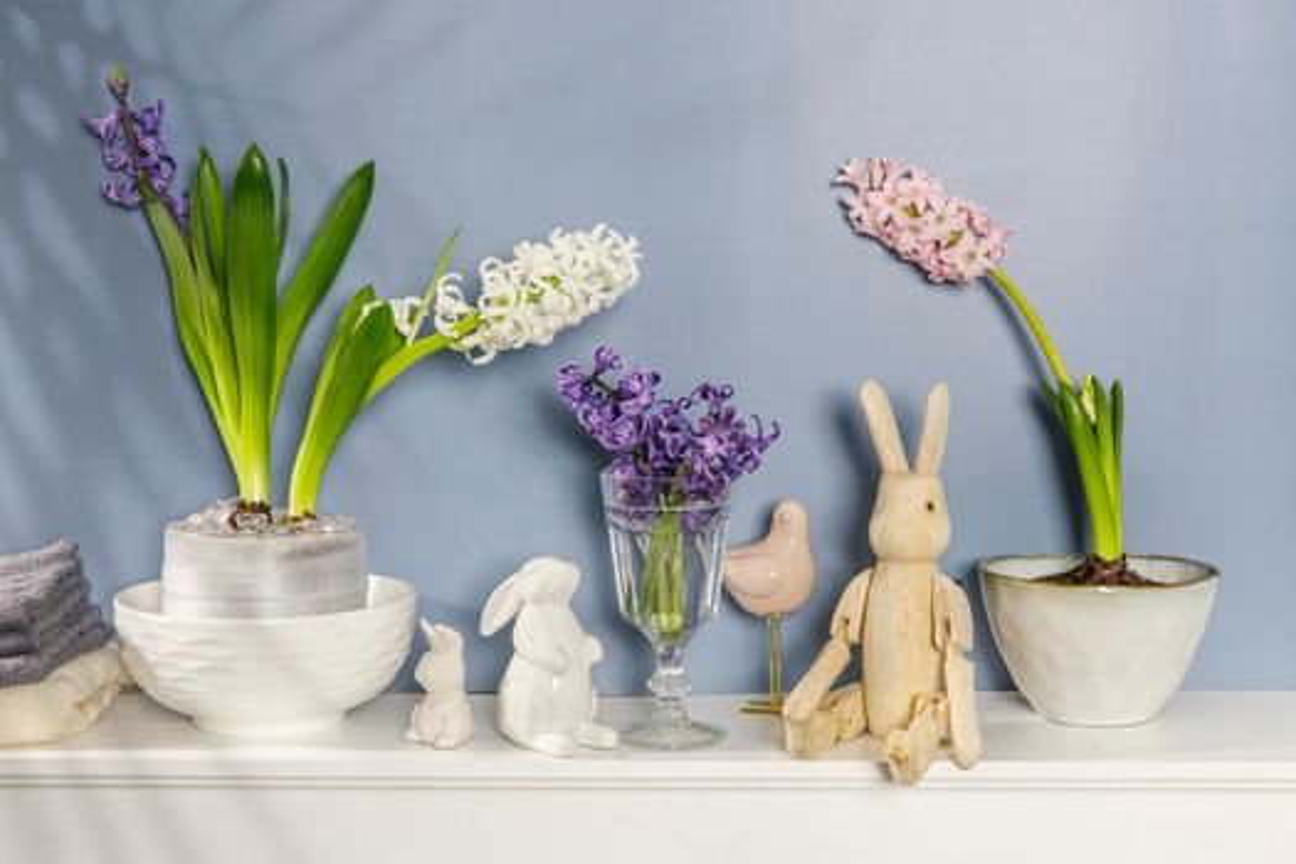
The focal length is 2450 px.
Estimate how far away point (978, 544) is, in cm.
154.2
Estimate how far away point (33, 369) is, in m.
1.55
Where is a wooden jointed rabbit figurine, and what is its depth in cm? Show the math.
Location: (897, 623)
Opposite edges: (892, 771), (936, 386)
Apparent size = √((936 − 892)² + (771 − 386)²) = 388 px
Real size ≈ 22.6 cm
Distance from the camera = focal length × real size ÷ apparent size = 2450 × 22.6 ÷ 388 = 142.7 cm
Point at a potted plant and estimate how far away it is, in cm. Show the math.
Location: (240, 381)
Opposite edges: (245, 726), (359, 169)
Apparent size = √((359 − 245)² + (726 − 169)²) = 569 px
Real size ≈ 34.1 cm
Distance from the camera = focal length × real size ÷ apparent size = 2450 × 34.1 ÷ 569 = 146.8 cm
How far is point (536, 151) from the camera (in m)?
1.53
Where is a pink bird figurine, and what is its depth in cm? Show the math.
Location: (773, 583)
Opposite edges: (761, 712), (781, 502)
Apparent size = √((781 − 761)² + (712 − 502)²) = 211 px
Real size ≈ 12.8 cm
Distance from the camera = focal length × real size ÷ apparent size = 2450 × 12.8 ÷ 211 = 148.6 cm
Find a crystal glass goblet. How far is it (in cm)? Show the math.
Location: (665, 593)
Opposite edges: (657, 480), (677, 749)
Apparent size = √((677 − 657)² + (749 − 480)²) = 270 px
Real size ≈ 15.8 cm
Distance from the camera = focal length × real size ÷ apparent size = 2450 × 15.8 ÷ 270 = 143.4 cm
